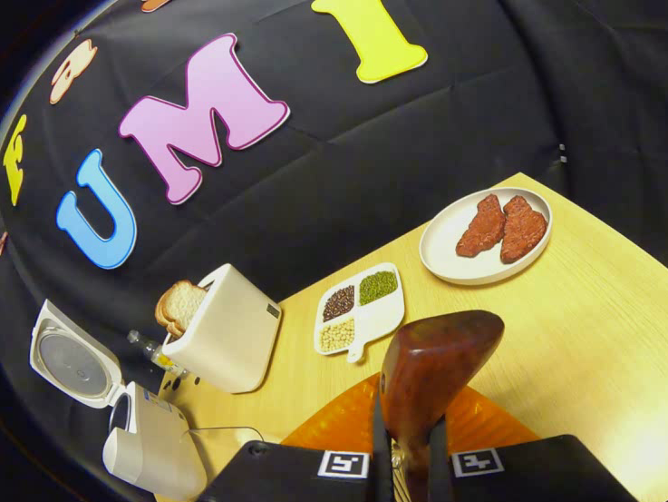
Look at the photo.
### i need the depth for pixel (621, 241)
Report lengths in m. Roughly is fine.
Seen from the camera, pixel (621, 241) lies at a depth of 0.21 meters.

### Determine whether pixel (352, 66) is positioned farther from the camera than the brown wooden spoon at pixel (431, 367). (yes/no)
yes

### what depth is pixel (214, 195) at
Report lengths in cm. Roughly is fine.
The estimated depth of pixel (214, 195) from the camera is 61 centimeters.

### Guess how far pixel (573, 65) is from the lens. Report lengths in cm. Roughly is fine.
Pixel (573, 65) lies at roughly 35 centimeters from the camera.

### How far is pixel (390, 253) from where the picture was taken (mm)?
The distance from the camera to pixel (390, 253) is 516 millimeters.

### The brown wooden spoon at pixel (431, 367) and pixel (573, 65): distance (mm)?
Taking depth into account, the brown wooden spoon at pixel (431, 367) and pixel (573, 65) are 759 millimeters apart.

